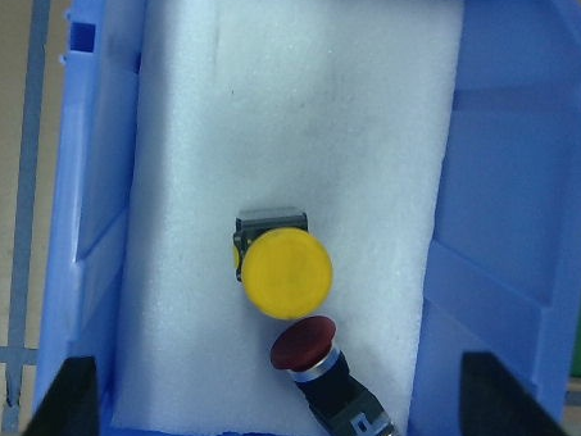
The sideways correction needed to align the end effector with the yellow button at column 285, row 269 is 11 mm right.
